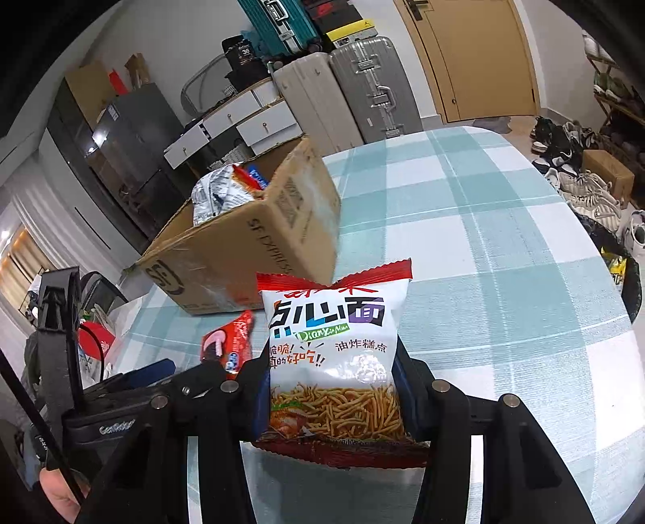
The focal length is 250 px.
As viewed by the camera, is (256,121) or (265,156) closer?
(265,156)

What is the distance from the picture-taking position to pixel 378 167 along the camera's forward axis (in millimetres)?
369

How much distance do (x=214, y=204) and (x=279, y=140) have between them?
1411 mm

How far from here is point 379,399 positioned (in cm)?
8.0

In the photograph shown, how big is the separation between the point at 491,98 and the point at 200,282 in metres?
2.32

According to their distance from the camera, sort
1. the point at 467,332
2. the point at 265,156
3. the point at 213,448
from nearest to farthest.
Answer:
the point at 213,448 < the point at 467,332 < the point at 265,156

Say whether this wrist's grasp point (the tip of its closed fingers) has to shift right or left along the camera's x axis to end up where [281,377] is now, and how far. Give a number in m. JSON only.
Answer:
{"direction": "left", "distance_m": 0.021}

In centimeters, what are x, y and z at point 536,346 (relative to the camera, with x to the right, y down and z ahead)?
(14.4, 4.9, 12.8)

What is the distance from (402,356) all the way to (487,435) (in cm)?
4.8

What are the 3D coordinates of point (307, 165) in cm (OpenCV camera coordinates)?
(-2.7, -11.6, 23.4)

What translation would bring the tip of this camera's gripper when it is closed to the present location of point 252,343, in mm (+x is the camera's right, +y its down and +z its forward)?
(-82, 27, 99)

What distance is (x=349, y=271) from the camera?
9.61 inches

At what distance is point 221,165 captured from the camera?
1.57 m

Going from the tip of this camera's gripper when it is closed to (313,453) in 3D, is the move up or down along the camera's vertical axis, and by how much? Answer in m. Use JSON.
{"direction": "down", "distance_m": 0.034}

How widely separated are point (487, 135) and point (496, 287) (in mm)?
331

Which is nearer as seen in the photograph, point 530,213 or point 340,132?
point 530,213

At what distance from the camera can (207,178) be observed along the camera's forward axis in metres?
0.29

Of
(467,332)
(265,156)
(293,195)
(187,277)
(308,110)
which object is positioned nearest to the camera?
(467,332)

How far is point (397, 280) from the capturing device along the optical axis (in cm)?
11.3

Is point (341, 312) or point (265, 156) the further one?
point (265, 156)

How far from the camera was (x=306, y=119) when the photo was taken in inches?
50.53

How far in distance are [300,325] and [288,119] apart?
158.2cm

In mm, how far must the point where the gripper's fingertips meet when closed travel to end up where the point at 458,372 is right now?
89

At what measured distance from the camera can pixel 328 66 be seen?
1011mm

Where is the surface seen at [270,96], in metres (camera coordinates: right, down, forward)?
(-0.394, -1.128, 1.187)

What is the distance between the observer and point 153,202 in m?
1.83

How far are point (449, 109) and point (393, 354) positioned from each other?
7.144ft
